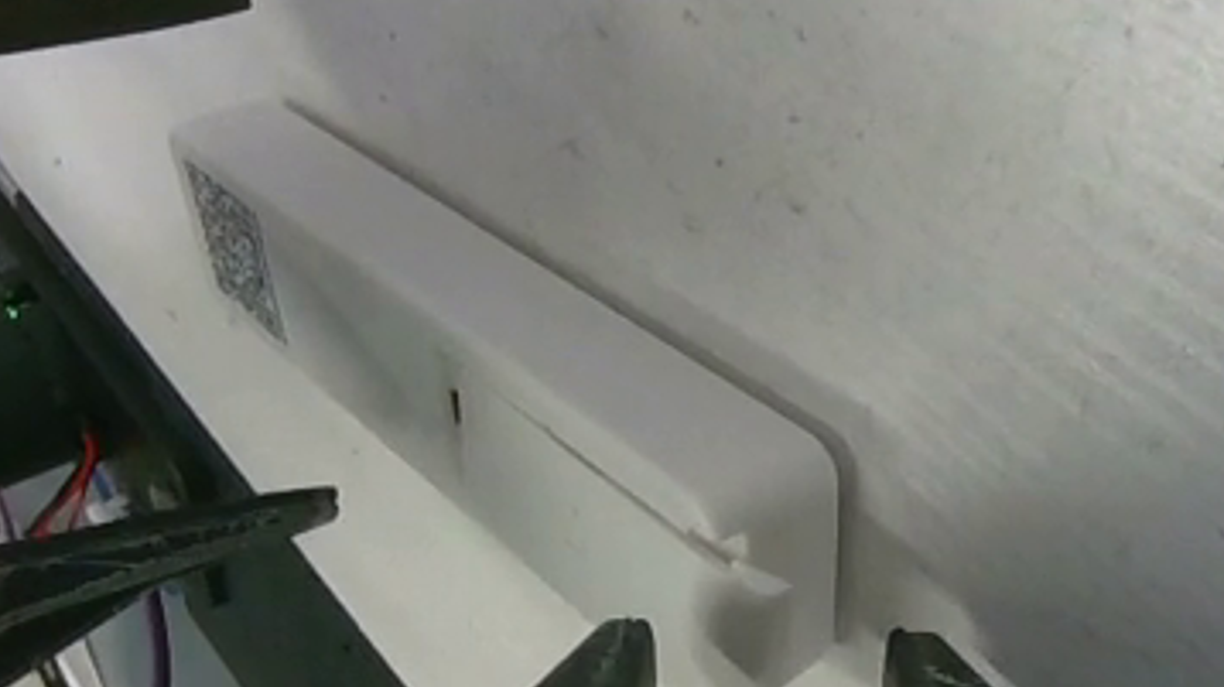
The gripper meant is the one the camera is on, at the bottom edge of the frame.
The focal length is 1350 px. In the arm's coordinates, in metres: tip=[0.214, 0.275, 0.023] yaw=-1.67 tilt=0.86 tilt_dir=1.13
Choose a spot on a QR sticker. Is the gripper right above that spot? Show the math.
QR sticker: at (230, 223)
Where the gripper would land: (771, 654)
Offset right in the image ≈ -0.129 m
Offset up in the image ≈ 0.010 m
Image right, in the arm's axes = (cos(yaw), sin(yaw)) = (cos(-1.67), sin(-1.67)) = (-0.099, -0.995)
Image up, in the arm's axes = (-sin(yaw), cos(yaw)) = (0.995, -0.099)
Move = offset right × image right + offset up × image up = -0.129 × (-0.099, -0.995) + 0.010 × (0.995, -0.099) = (0.023, 0.127) m
Goal = tip + move = (0.214, 0.275) + (0.023, 0.127) = (0.237, 0.402) m
Length of the move = √(0.023² + 0.127²) = 0.129 m
Lined up (within 0.02 m)? 0.129 ≥ 0.02, so no
